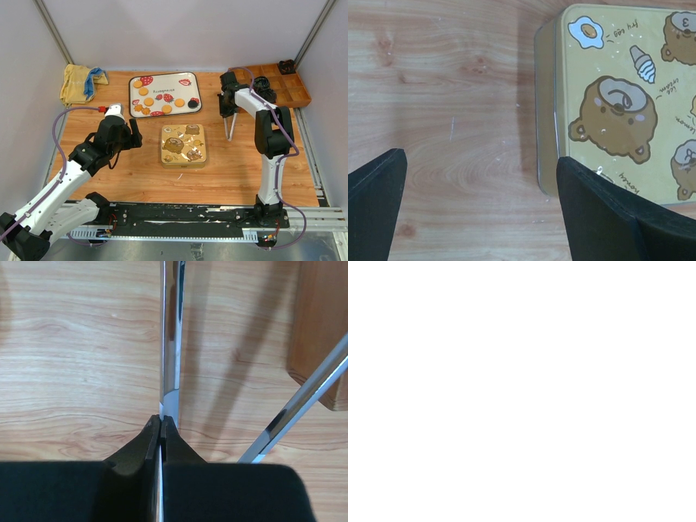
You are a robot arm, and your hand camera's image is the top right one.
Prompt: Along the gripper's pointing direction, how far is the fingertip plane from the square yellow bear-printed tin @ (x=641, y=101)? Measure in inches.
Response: roughly 5 inches

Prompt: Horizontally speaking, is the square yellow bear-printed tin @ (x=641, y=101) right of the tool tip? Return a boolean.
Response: true

